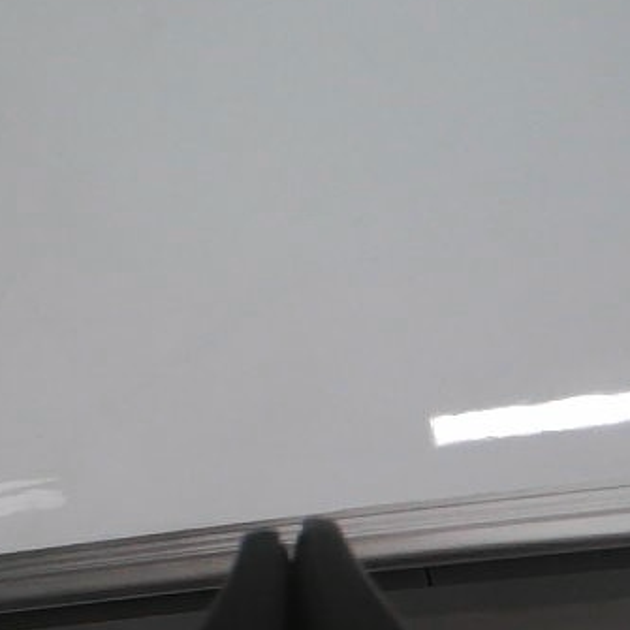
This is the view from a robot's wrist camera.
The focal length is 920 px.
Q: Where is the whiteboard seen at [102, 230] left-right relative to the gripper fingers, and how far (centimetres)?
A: 7.2 centimetres to the left
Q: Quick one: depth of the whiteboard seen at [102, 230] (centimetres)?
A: around 35.9 centimetres
